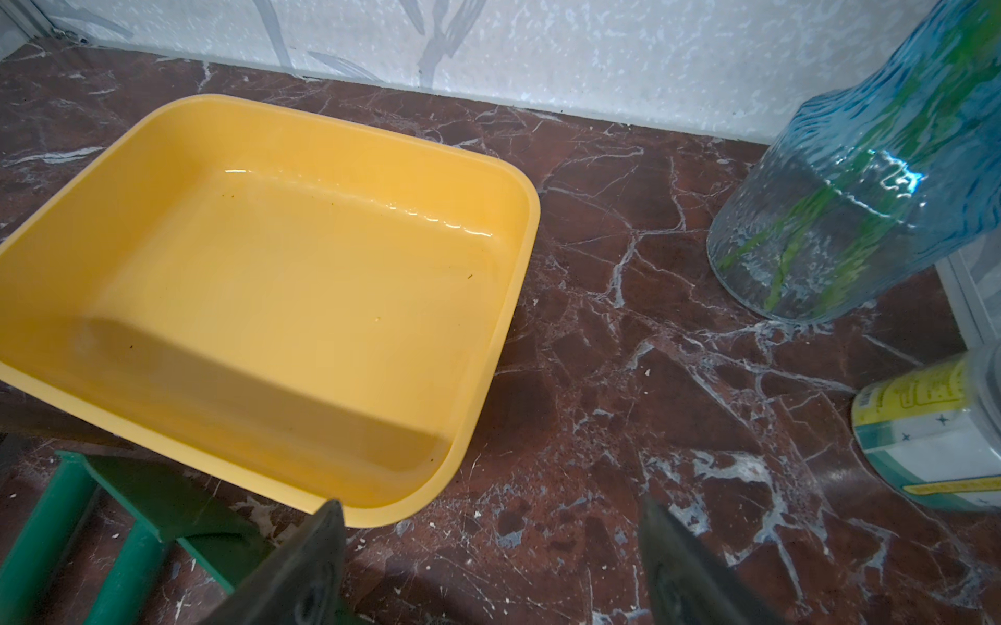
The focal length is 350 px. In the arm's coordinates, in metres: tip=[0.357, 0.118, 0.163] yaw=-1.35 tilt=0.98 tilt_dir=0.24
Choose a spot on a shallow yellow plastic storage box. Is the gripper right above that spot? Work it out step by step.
Shallow yellow plastic storage box: at (262, 285)
Where the gripper would land: (498, 522)
Offset right in the image ≈ -0.206 m
Offset up in the image ≈ 0.168 m
Image right, in the arm's axes = (cos(yaw), sin(yaw)) = (cos(-1.35), sin(-1.35)) = (0.219, -0.976)
Image up, in the arm's axes = (-sin(yaw), cos(yaw)) = (0.976, 0.219)
Move = offset right * image right + offset up * image up = -0.206 * (0.219, -0.976) + 0.168 * (0.976, 0.219) = (0.119, 0.238) m
Goal = tip + move = (0.357, 0.118) + (0.119, 0.238) = (0.476, 0.356) m
Length of the move = sqrt(0.119^2 + 0.238^2) = 0.266 m
Lined up (within 0.02 m)? 0.266 >= 0.02, so no
